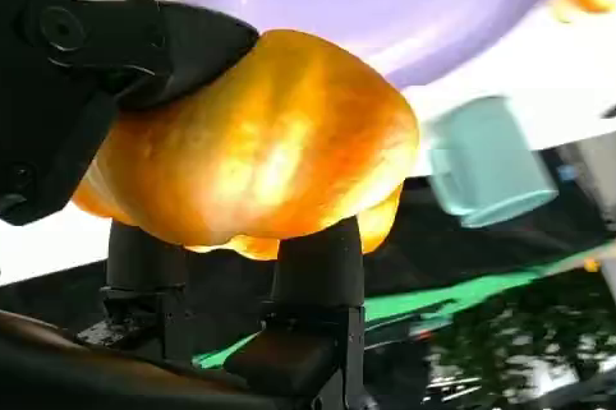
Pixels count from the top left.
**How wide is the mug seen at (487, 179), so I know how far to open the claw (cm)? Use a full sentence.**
The mug seen at (487, 179) is approximately 8.3 centimeters in width.

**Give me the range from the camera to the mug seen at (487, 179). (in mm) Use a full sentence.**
The estimated depth of the mug seen at (487, 179) from the camera is 417 millimeters.

